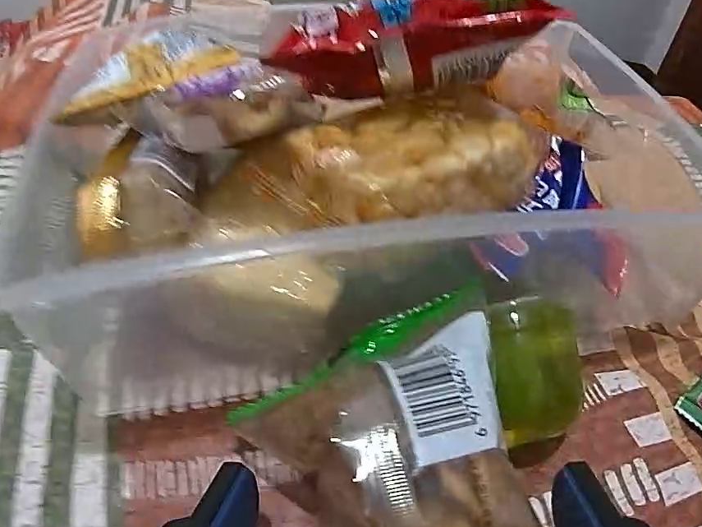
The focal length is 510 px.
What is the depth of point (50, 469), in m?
0.131
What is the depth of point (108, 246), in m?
0.115
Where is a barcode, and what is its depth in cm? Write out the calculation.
Location: (431, 381)
Opposite edges: (403, 402), (466, 381)
Span in the image = √((466 − 403)² + (402 − 381)²) = 66 px
Real span ≈ 1.5 cm
Depth = focal length × real span / span in the image = 510 × 1.5 / 66 = 11.6 cm
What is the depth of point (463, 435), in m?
0.102
